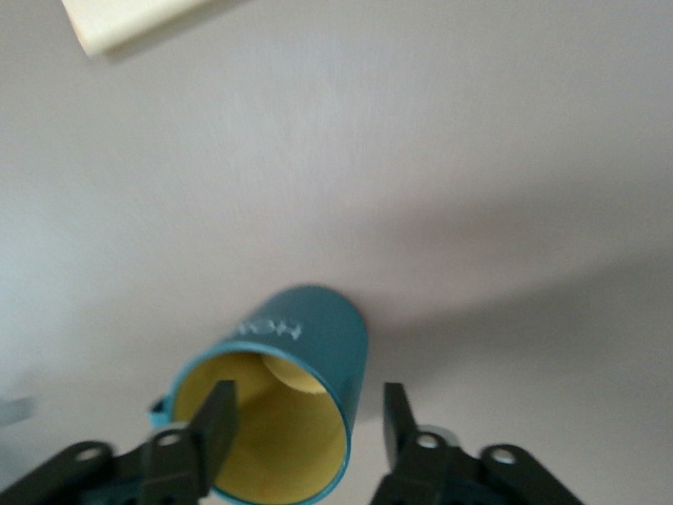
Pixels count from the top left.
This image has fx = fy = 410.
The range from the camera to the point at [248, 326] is one hundred ninety-five millimetres.
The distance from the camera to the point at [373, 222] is two hundred thirty-nine millimetres.
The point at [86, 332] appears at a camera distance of two hundred ninety-six millimetres.
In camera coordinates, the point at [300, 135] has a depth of two hundred thirty-seven millimetres.
